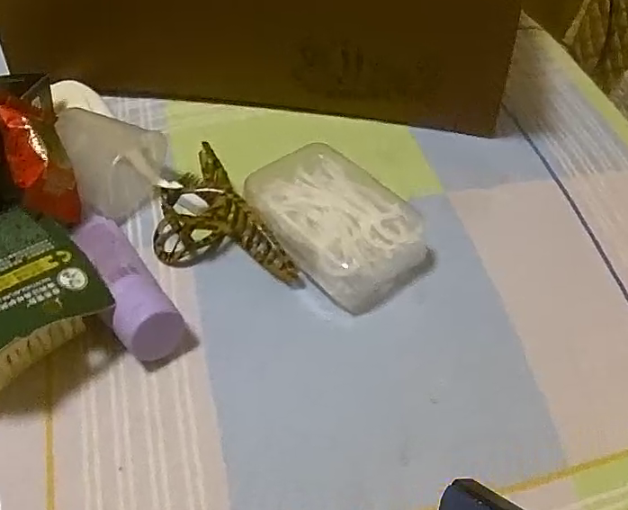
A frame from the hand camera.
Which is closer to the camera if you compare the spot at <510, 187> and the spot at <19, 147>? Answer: the spot at <19, 147>
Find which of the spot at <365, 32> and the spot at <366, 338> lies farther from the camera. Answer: the spot at <365, 32>
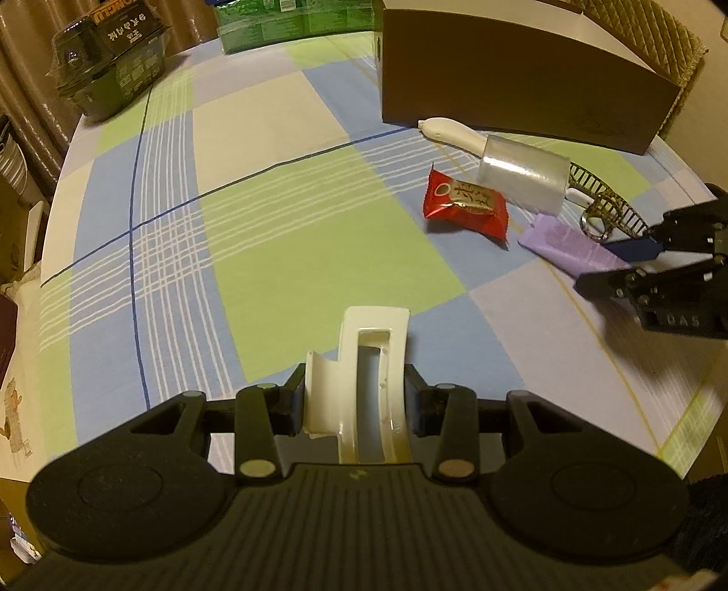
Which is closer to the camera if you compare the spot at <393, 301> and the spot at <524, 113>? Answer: the spot at <393, 301>
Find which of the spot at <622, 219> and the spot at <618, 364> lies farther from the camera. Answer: the spot at <622, 219>
